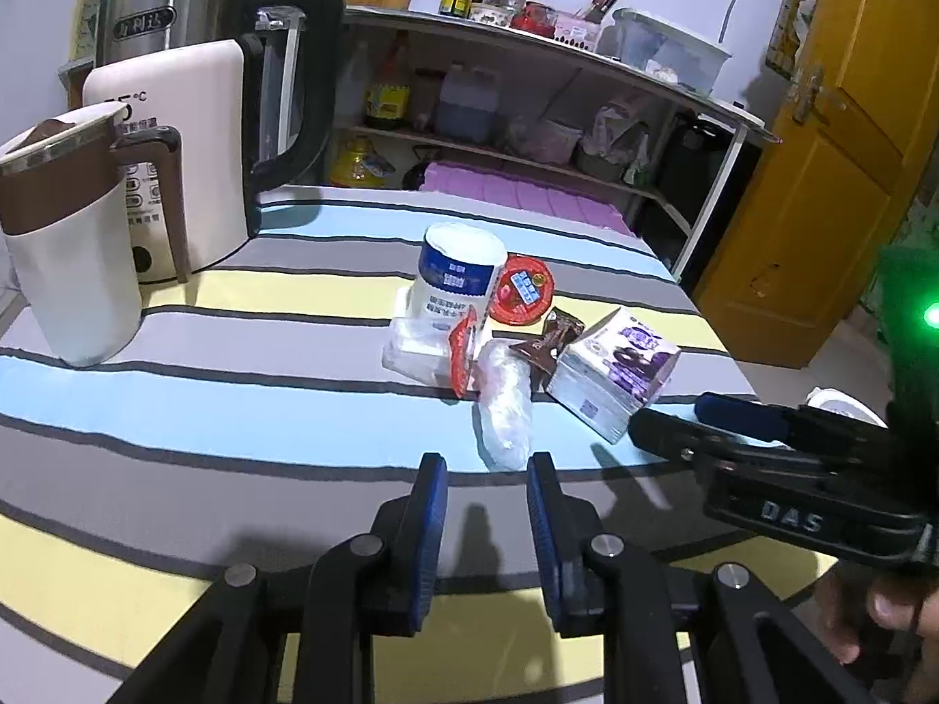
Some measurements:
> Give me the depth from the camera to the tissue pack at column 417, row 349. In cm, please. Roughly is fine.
The tissue pack at column 417, row 349 sits about 24 centimeters away.
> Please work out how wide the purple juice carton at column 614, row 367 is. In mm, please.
It measures about 52 millimeters.
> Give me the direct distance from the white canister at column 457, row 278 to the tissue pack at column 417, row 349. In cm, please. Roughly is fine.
Roughly 5 centimeters in a straight line.
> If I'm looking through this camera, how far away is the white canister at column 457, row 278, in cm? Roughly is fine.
Around 21 centimeters.
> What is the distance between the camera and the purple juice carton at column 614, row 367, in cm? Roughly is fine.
The camera is 21 centimeters from the purple juice carton at column 614, row 367.
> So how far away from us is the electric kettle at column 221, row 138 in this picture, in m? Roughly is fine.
About 0.20 meters.
